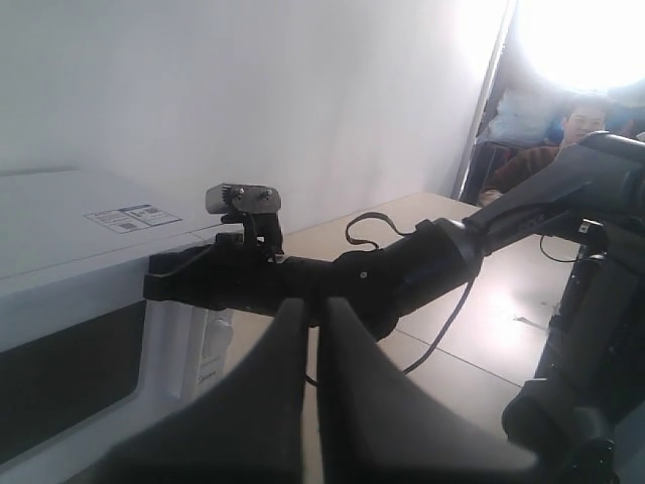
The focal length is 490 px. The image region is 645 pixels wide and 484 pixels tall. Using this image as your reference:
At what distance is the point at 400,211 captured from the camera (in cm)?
184.9

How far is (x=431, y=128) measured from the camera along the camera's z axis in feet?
6.596

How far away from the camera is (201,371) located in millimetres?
653

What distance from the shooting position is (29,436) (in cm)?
45.5

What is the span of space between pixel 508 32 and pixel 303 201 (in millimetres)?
1589

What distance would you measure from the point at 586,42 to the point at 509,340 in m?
2.772

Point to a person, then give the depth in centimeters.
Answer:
(579, 125), 272.6 centimeters

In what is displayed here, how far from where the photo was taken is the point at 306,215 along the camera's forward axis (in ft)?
4.625

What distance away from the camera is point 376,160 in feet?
5.489

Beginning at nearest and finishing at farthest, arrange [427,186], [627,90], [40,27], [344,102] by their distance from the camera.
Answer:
[40,27] → [344,102] → [427,186] → [627,90]

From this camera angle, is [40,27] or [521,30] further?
[521,30]

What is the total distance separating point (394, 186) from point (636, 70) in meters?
2.134

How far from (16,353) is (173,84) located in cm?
55.7

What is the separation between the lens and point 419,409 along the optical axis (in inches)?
2.69

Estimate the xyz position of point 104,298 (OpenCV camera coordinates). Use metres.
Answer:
(-0.206, 0.075, 0.476)

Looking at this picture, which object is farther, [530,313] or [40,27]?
[530,313]

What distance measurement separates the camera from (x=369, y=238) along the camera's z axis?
1482 millimetres

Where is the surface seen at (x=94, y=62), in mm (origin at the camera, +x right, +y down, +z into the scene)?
(-327, -228, 724)
